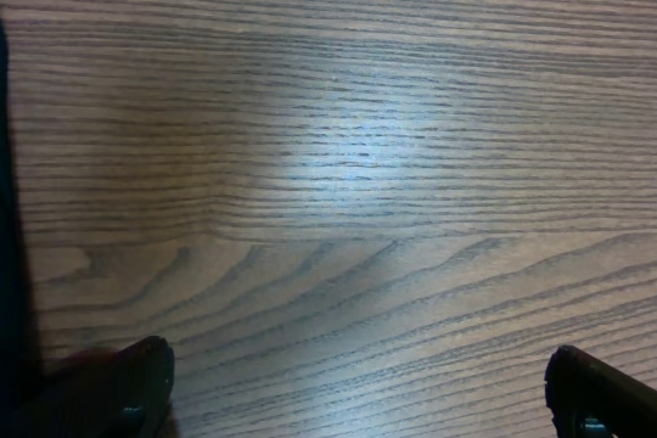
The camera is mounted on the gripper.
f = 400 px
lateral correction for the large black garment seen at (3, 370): left
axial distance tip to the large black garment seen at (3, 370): 3.4 cm
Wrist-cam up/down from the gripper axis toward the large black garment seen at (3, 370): down
